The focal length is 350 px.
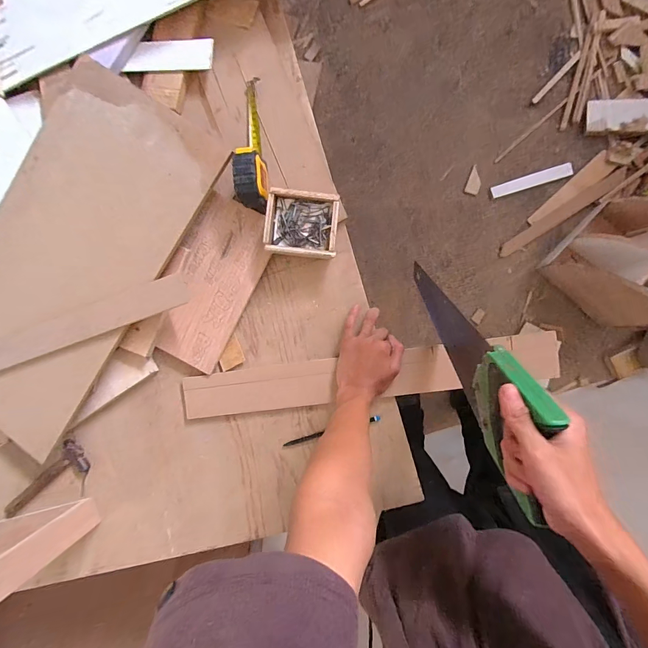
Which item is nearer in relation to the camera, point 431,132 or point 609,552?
point 609,552

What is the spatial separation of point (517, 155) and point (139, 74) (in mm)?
1181

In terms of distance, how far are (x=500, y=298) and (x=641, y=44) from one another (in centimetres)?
90.9

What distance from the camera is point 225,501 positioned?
0.61 m

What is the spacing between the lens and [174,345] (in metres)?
0.59

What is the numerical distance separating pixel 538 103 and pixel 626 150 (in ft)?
1.06

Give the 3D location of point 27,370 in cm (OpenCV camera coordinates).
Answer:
(-49.9, 7.8, 59.1)

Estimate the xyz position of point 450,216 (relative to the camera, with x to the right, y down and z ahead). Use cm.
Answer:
(45.9, -39.1, 127.7)

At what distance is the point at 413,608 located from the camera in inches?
15.81

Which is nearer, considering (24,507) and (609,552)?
(609,552)

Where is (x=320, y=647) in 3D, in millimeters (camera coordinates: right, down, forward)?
(-2, 174, 189)

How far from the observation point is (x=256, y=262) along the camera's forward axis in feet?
1.91

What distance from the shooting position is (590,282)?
1.17m

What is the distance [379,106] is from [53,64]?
1.04 m

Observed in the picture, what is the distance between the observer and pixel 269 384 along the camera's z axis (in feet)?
1.96

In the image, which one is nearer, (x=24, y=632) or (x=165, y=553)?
(x=165, y=553)

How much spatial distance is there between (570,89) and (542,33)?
0.739 feet

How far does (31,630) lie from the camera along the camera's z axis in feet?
3.56

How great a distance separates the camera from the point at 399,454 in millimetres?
577

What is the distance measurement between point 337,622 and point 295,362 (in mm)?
406

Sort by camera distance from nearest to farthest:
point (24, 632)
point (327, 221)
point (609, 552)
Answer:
point (609, 552), point (327, 221), point (24, 632)

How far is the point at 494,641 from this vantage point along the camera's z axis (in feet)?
1.17

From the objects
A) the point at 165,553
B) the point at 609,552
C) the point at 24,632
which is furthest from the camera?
the point at 24,632
